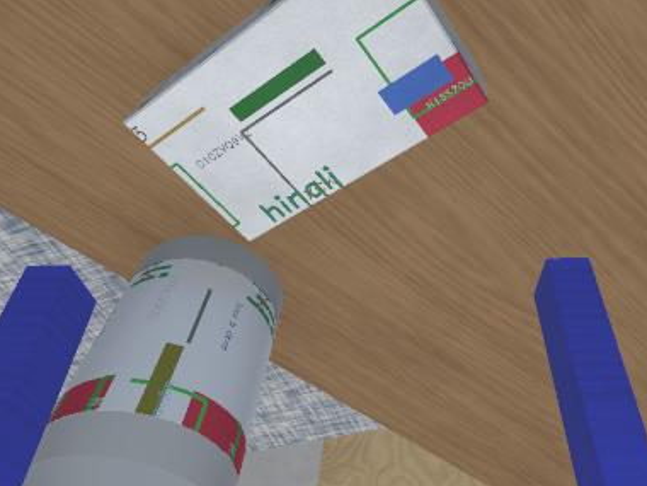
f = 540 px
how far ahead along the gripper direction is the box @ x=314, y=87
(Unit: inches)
approximately 2.4 inches
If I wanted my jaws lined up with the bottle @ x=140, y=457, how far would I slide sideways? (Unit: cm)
5.3 centimetres left
